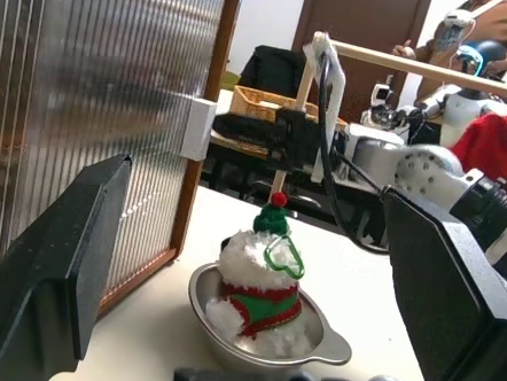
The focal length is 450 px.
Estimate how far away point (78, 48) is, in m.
0.259
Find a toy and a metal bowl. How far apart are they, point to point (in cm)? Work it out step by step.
Toy: at (256, 315), depth ≈ 37.2 cm
Metal bowl: at (333, 349), depth ≈ 36.8 cm
Gap in the image plane ≈ 6.8 cm
Depth gap = 37.2 - 36.8 = 0.4 cm
Total distance = √(gap in the image plane² + depth gap²) = √(6.8² + 0.4²) = 6.8 cm
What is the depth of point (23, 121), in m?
0.237
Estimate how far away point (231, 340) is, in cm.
36.8
